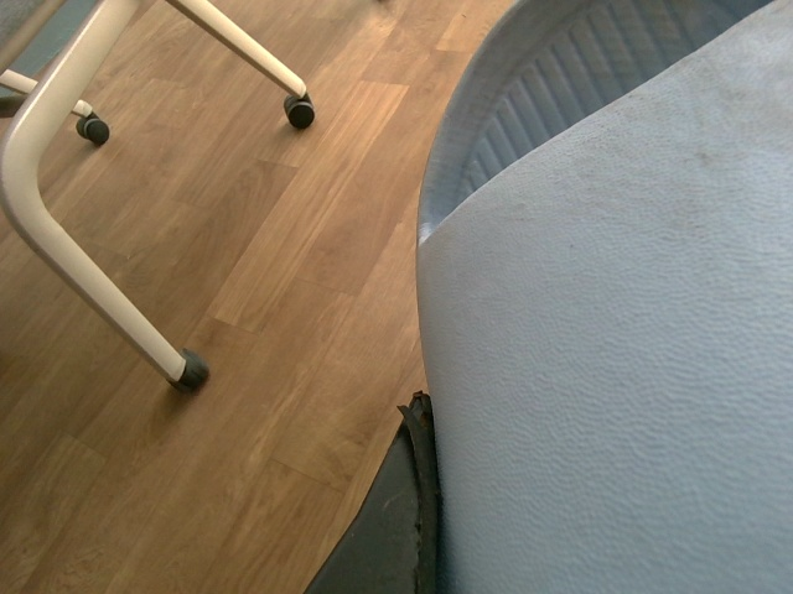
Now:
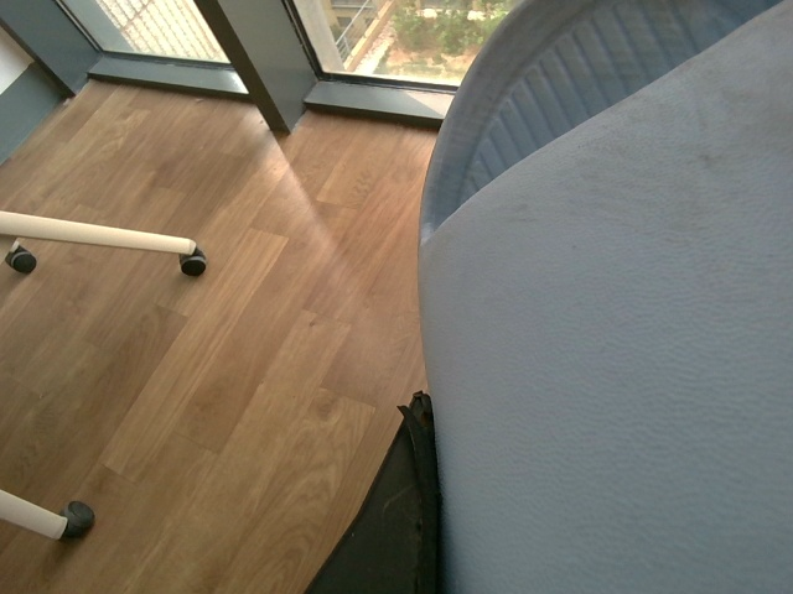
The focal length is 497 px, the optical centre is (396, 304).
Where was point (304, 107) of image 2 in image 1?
hidden
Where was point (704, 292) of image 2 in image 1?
moved
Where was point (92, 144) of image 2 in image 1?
hidden
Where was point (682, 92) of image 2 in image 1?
on the gripper
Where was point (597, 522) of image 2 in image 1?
on the gripper
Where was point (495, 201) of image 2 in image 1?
on the gripper
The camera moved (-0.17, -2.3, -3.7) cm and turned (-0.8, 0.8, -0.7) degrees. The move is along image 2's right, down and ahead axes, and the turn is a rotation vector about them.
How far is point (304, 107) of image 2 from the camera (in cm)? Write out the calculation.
In image 1: hidden, so can't triangulate
Estimated depth: about 120.9 cm
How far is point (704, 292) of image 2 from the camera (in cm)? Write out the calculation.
In image 1: it moved, so can't triangulate
Estimated depth: about 6.0 cm
